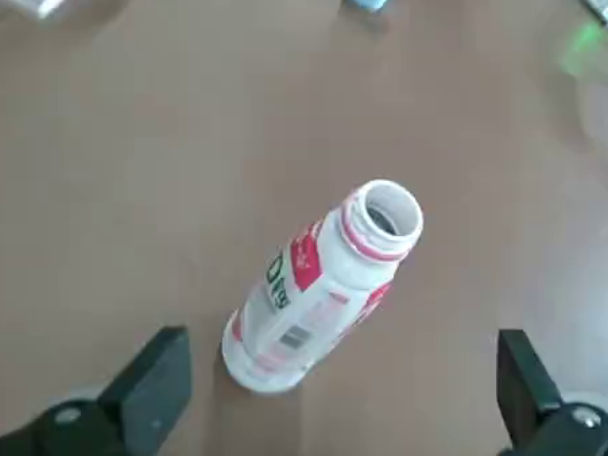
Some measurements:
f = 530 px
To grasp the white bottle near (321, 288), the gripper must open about 59 mm.
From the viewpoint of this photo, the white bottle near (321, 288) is 268 mm away.
